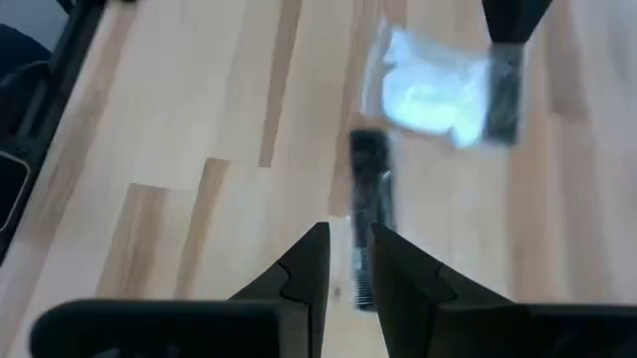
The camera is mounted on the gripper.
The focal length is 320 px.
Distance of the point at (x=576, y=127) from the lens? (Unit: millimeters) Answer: 267 millimeters, roughly.
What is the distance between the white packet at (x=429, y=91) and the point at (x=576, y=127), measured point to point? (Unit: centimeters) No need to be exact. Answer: My estimate is 14 centimeters.
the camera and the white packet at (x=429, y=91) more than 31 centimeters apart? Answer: No
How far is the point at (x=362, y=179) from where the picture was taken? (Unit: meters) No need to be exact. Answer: Maybe 0.23 meters.
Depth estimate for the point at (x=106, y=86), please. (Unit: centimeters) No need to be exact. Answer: It's roughly 22 centimeters from the lens.
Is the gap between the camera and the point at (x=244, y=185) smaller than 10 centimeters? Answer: No
